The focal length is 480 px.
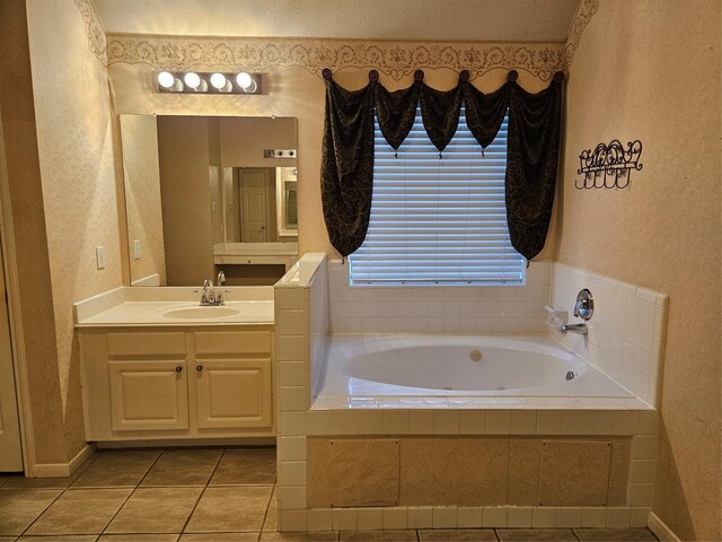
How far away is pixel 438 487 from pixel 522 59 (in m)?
2.46

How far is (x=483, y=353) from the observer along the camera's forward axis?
9.72 feet

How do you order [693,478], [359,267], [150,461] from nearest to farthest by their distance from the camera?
[693,478] < [150,461] < [359,267]

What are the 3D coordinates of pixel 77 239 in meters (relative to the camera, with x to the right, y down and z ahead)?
(-1.51, -0.17, 2.55)

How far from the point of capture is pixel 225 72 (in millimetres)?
2906

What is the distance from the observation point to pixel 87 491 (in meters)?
2.36

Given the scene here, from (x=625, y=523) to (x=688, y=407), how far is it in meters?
0.62

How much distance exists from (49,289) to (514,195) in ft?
8.60

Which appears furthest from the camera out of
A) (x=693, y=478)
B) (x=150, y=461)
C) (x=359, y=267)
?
(x=359, y=267)

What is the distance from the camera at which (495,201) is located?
10.1ft

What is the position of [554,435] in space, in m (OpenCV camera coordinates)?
(0.81, 0.69, 2.02)

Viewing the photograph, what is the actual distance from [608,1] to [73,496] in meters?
3.59

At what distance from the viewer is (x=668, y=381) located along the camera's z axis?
1944mm

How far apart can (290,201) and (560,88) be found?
1784 mm

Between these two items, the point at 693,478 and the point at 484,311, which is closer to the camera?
the point at 693,478

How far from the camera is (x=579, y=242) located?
2.74 meters

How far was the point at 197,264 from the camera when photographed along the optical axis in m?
3.09

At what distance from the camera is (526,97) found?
2.89 m

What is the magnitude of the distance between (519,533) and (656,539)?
1.82ft

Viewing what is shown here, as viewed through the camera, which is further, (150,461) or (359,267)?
(359,267)

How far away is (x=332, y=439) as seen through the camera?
2008 mm

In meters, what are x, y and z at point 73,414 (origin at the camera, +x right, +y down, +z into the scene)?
(-1.52, 0.76, 2.53)

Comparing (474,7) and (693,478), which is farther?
(474,7)
